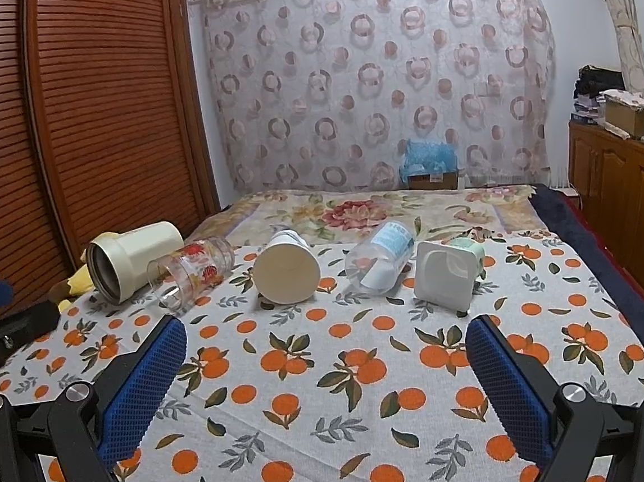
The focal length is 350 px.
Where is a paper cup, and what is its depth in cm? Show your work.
Pixel: (285, 269)
Endpoints: (264, 248), (311, 295)
Apparent size = sqrt((311 - 264)^2 + (295 - 248)^2) = 66 px
True size ≈ 7.2 cm
Depth = focal length * true size / apparent size = 350 * 7.2 / 66 = 38.2 cm
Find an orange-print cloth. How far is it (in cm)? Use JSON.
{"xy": [329, 431], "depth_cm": 21.0}
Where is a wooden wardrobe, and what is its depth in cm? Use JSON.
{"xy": [39, 102], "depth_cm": 67.3}
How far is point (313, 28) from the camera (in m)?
1.991
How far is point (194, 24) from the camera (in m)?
2.095
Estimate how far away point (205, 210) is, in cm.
156.0
